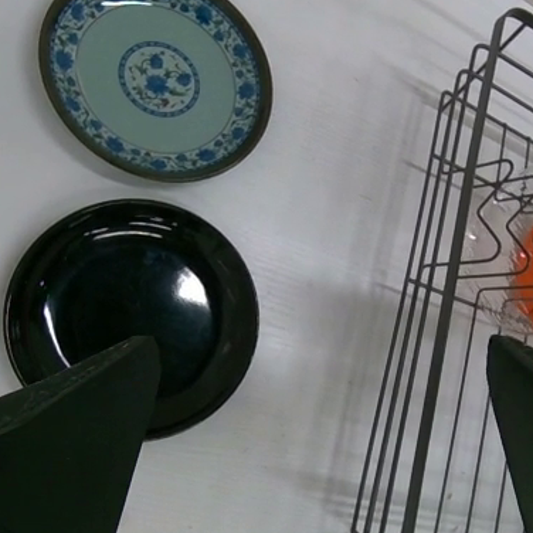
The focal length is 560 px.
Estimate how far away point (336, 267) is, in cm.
42.8
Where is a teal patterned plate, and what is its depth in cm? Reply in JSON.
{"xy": [155, 70], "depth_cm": 37.5}
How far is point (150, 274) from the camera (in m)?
0.358
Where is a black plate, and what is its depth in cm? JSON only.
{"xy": [124, 268], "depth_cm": 35.1}
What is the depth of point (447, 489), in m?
0.453
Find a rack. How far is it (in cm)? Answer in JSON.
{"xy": [438, 520], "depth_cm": 44.5}
